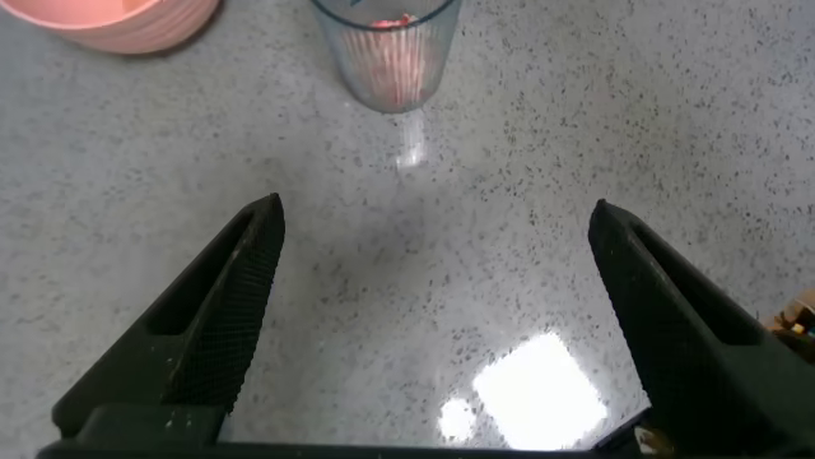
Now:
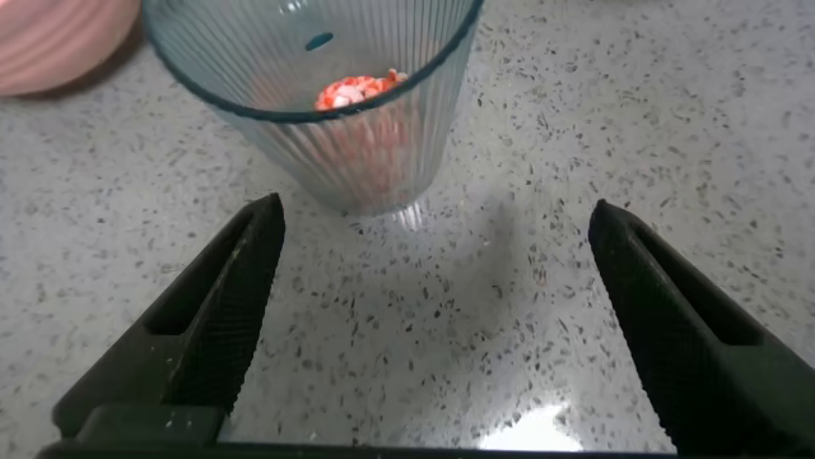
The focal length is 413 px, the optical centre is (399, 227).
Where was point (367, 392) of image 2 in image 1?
[411, 220]
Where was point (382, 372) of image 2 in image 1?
[419, 208]
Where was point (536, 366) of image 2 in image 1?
[513, 193]
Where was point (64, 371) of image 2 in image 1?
[211, 232]
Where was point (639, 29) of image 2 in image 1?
out of view
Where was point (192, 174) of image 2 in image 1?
[274, 97]
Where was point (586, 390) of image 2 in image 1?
[544, 204]
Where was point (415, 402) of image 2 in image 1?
[441, 222]
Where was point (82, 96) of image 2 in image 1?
[183, 51]
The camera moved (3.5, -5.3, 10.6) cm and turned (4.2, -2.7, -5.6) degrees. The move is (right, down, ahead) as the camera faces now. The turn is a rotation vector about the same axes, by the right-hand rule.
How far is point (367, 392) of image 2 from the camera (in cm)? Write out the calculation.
In image 1: (411, 220)
Lens distortion: small
Without the rotation = (411, 220) rotated by (-4.2, 2.7, 5.6) degrees = (430, 252)
Shift in y = 252 - 392 = -140 px
Pixels from centre = 252 - 227 = 25 px
Depth = (focal length * move down - pixels from centre * move ahead) / shift = (413 * (-5.3) - 25 * 10.6) / (-140) = (-2188.9 - 265) / (-140) = -2453.9 / (-140) = 17.5 cm
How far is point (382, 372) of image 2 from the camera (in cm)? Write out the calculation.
In image 1: (419, 208)
Lens distortion: small
Without the rotation = (419, 208) rotated by (-4.2, 2.7, 5.6) degrees = (439, 241)
Shift in y = 241 - 372 = -131 px
Pixels from centre = 241 - 227 = 14 px
Depth = (focal length * move down - pixels from centre * move ahead) / shift = (413 * (-5.3) - 14 * 10.6) / (-131) = (-2188.9 - 148.4) / (-131) = -2337.3 / (-131) = 17.8 cm
